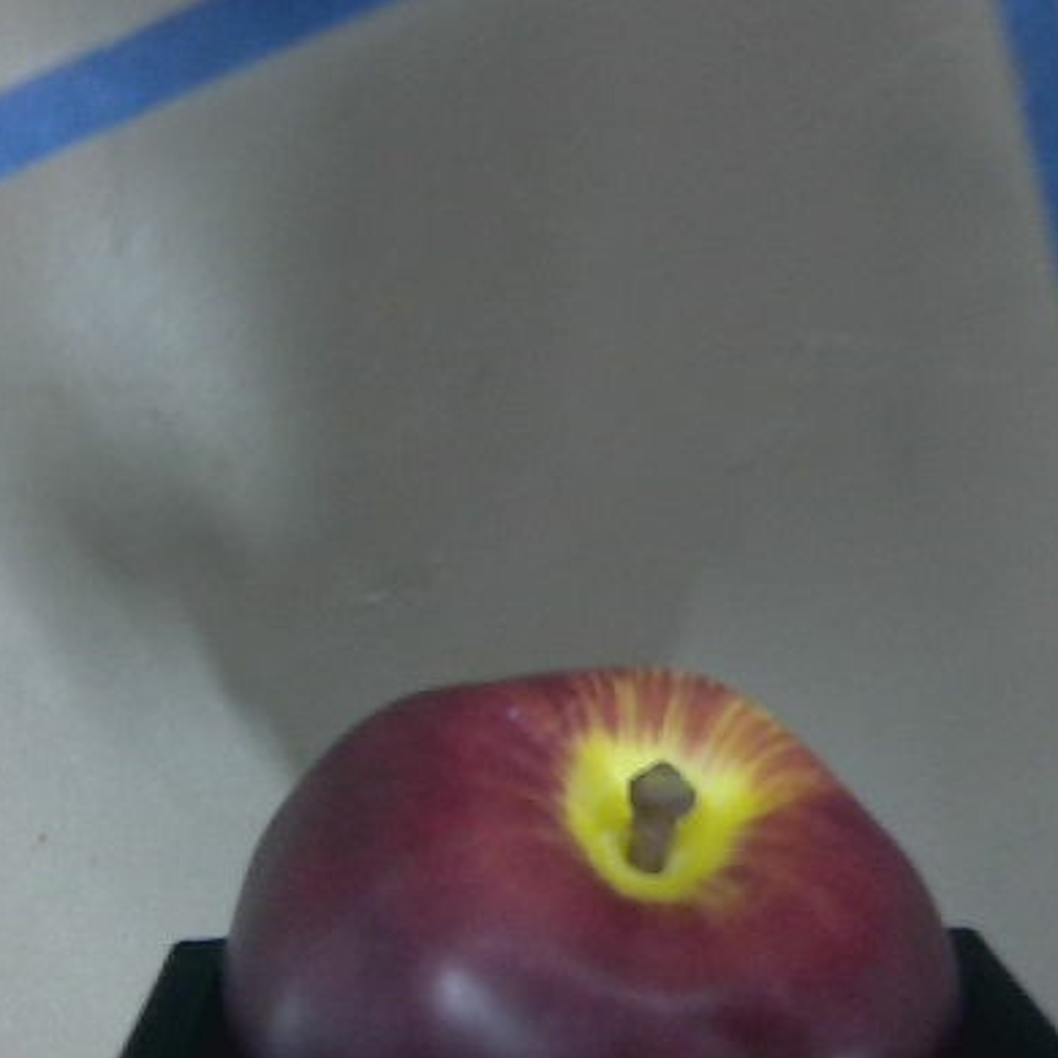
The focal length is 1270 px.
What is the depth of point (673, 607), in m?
0.196
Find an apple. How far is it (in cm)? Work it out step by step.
Location: (567, 920)
Edges: (235, 920), (939, 920)
Span in the image = 939 - 235 = 704 px
Actual span ≈ 7.7 cm
Depth = focal length * actual span / span in the image = 1270 * 7.7 / 704 = 13.9 cm
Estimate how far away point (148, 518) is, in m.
0.184
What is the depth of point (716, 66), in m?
0.168
